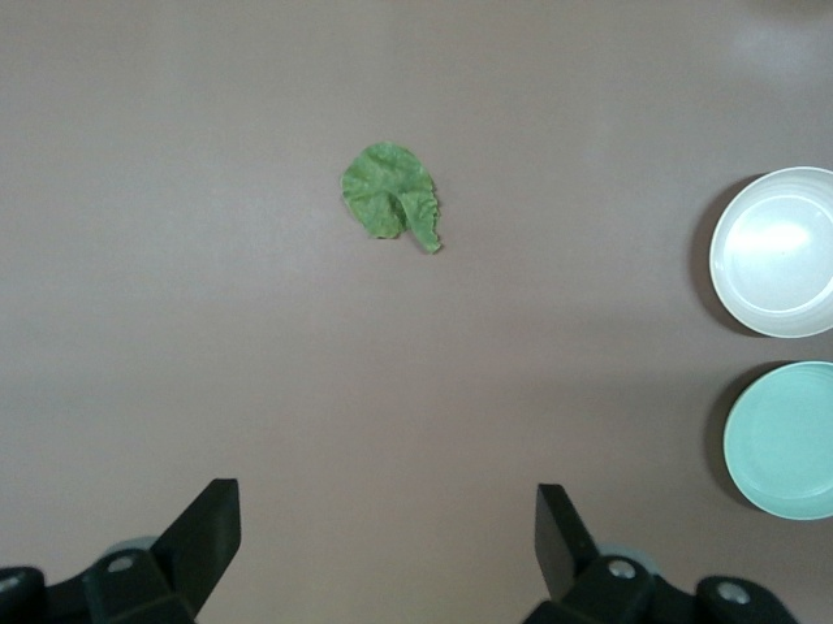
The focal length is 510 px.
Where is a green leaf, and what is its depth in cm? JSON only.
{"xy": [385, 185], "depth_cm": 60.7}
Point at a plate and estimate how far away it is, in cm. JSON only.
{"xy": [771, 256], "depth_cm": 60.2}
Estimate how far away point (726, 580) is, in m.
0.100
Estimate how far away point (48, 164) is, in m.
0.620
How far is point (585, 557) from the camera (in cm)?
11.4
